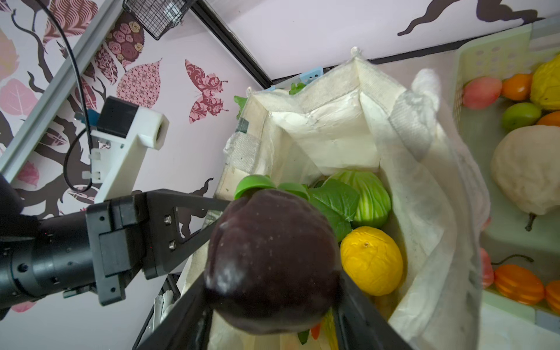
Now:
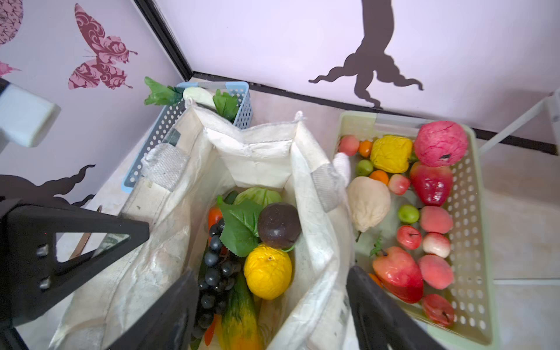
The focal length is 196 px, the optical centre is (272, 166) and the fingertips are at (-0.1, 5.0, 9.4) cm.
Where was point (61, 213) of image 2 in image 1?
[177, 193]
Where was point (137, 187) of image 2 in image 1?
[224, 173]
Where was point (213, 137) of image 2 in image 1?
[278, 119]
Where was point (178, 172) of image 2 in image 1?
[253, 156]
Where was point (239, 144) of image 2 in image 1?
[301, 116]
